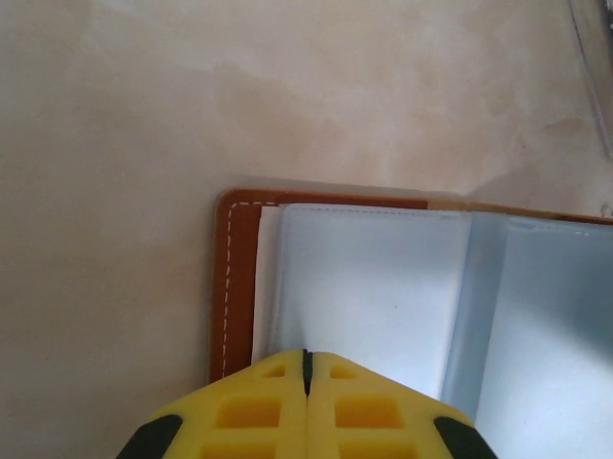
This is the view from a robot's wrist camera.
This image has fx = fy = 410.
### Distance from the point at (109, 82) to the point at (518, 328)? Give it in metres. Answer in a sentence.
From the point at (518, 328) to the point at (109, 82) it is 0.121 metres.

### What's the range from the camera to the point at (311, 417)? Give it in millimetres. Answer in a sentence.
The distance from the camera to the point at (311, 417) is 63 millimetres.

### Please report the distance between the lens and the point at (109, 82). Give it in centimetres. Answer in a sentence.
The point at (109, 82) sits 7.2 centimetres from the camera.

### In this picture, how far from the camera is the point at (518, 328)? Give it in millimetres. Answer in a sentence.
Seen from the camera, the point at (518, 328) lies at a depth of 118 millimetres.

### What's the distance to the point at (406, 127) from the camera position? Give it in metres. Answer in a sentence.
The point at (406, 127) sits 0.106 metres from the camera.

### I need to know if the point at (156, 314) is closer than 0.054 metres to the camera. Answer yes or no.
No.

